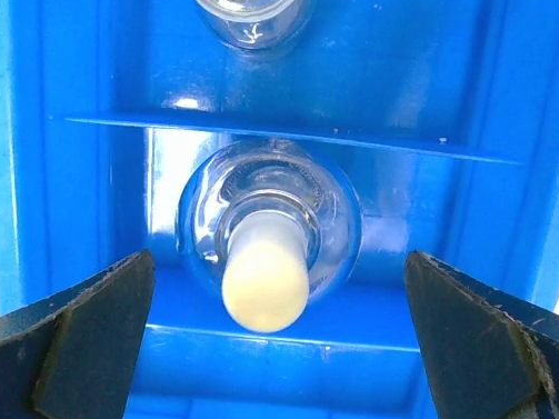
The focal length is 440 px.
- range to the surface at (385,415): 10.1 inches
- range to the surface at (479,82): 8.1 inches
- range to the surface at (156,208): 9.1 inches
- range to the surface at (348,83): 8.3 inches
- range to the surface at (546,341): 2.8 inches
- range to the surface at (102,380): 4.2 inches
